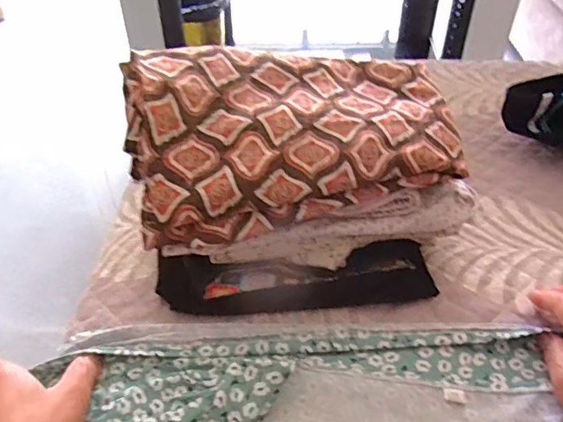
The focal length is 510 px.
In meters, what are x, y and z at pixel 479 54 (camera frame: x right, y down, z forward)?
(0.409, -0.324, 1.091)

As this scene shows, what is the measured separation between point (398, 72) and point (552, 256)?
0.213 metres

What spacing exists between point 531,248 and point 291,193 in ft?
0.812

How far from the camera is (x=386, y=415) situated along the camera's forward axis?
0.338 metres

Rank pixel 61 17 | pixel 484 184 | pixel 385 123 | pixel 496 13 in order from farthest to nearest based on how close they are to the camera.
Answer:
pixel 61 17 → pixel 496 13 → pixel 484 184 → pixel 385 123

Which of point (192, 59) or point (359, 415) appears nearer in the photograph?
point (359, 415)

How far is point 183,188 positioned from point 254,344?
128 mm

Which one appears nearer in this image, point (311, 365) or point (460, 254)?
point (311, 365)

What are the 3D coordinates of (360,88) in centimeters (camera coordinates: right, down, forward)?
(6.7, -10.4, 44.4)

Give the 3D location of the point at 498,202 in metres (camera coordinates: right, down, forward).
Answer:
(0.216, -0.008, 0.519)

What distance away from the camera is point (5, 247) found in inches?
44.61

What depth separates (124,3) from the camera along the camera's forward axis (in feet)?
3.503

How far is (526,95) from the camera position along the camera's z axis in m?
0.540

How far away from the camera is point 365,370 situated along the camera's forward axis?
1.201 feet

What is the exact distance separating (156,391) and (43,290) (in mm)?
776

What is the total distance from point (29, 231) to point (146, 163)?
942 mm

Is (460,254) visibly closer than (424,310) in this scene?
No

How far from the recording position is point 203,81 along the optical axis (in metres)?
0.401

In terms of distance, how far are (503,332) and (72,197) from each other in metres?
1.084

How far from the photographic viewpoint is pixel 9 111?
1.715 metres

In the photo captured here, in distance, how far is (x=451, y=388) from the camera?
1.166 ft

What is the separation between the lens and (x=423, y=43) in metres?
1.830

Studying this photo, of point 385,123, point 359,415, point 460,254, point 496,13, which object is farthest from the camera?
point 496,13
